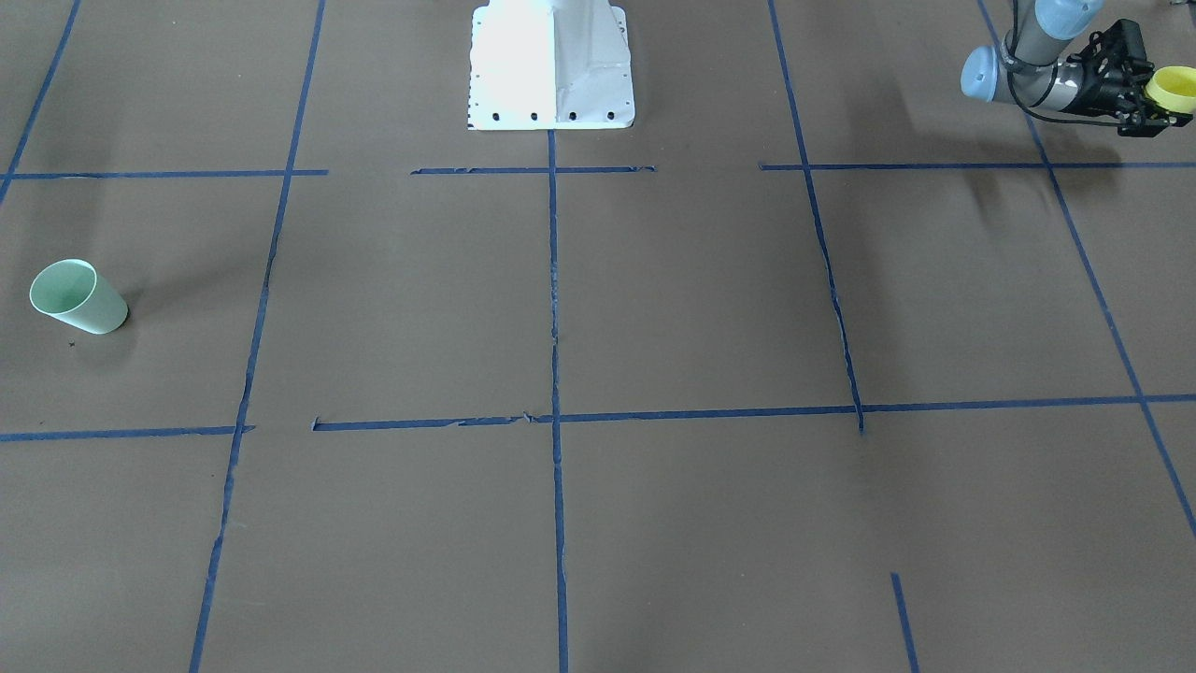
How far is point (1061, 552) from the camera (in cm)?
79.0
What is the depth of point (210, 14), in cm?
109.9
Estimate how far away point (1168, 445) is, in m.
0.854
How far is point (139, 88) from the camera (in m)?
1.026
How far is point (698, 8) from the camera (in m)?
1.157
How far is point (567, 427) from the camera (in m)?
0.826
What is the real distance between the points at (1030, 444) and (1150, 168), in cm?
58.2
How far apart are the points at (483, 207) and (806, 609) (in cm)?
69.3
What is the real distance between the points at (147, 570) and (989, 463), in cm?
103.6
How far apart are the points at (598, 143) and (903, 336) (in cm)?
54.0
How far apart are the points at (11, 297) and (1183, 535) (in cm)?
155.3
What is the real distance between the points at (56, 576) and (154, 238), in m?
0.453
